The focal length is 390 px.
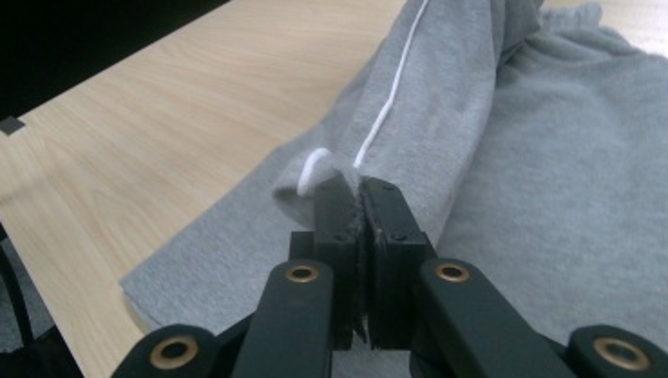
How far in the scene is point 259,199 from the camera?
0.265m

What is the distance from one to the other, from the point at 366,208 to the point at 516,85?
254 mm

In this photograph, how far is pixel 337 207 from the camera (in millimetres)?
101

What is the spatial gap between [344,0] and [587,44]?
0.284 m

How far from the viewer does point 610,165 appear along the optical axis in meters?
0.230

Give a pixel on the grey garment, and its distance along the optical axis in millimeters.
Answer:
(513, 147), 255 millimeters

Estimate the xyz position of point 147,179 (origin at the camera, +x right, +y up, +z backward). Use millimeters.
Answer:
(-148, 7, -305)

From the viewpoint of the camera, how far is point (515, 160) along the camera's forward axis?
0.812 ft

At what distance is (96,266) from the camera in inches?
9.86

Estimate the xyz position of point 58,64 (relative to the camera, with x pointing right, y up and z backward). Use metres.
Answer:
(-0.580, 0.263, -0.793)

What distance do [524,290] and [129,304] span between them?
0.212 meters

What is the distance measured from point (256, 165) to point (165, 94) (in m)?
0.180

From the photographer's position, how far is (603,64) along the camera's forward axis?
0.294 meters

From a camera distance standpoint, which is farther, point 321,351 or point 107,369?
point 107,369

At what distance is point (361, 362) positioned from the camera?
179mm

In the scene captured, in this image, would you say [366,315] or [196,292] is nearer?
[366,315]

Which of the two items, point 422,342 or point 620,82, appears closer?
point 422,342

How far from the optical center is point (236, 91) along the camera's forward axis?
378 millimetres
